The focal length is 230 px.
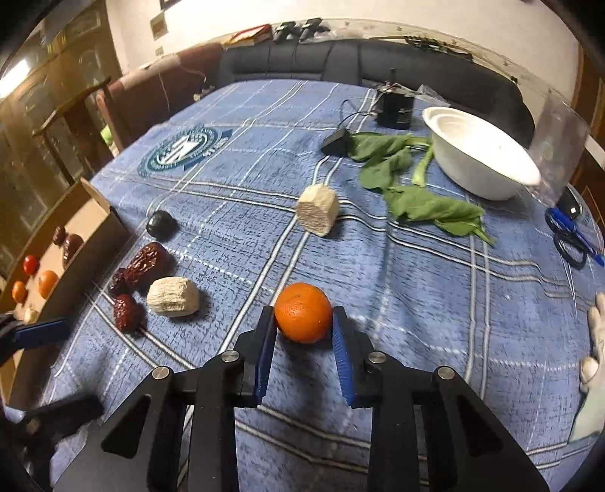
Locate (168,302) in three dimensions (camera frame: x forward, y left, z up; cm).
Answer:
(12.4, 8.1, -3.1)

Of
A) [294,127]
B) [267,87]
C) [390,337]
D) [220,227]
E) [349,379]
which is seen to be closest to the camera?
[349,379]

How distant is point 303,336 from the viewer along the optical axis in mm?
109

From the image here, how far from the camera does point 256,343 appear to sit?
88 mm

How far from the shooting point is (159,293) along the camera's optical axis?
0.415 feet

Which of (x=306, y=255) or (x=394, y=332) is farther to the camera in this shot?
(x=306, y=255)

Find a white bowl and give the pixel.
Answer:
[480,155]

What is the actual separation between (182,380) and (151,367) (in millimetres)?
83

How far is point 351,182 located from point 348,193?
1.8 cm

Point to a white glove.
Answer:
(597, 347)

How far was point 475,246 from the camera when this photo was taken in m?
0.152

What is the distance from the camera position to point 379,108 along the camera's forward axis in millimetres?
254

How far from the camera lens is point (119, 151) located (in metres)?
0.984

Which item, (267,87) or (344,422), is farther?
(267,87)

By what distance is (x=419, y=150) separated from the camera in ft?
0.739

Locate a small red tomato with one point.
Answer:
(30, 263)

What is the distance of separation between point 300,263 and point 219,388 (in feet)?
0.346

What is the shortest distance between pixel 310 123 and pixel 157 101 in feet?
4.580

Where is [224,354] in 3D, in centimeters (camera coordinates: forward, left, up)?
(7.8, 2.9, -3.8)

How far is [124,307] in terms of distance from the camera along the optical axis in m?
0.127
